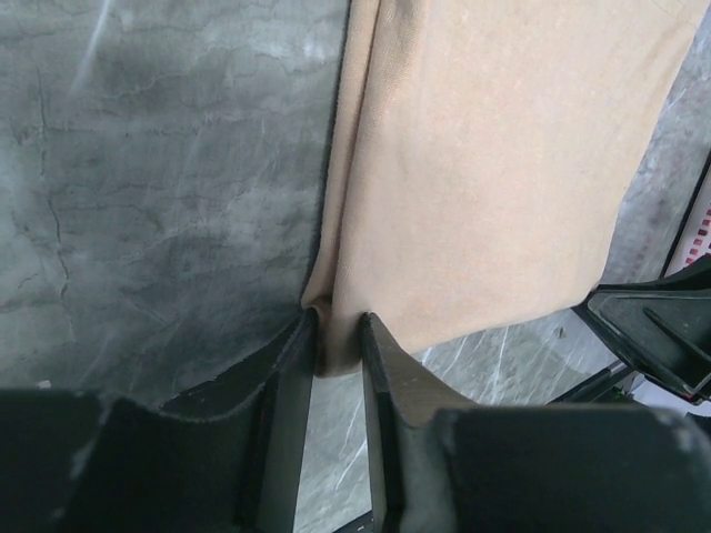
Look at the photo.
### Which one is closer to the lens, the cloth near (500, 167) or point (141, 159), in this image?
Point (141, 159).

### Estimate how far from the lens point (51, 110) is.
It's roughly 8.6 centimeters from the lens.

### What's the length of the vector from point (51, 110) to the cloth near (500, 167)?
Roughly 15.6 centimeters.

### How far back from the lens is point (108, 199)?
I'd estimate 9.9 centimeters.

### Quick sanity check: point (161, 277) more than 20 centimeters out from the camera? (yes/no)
No.

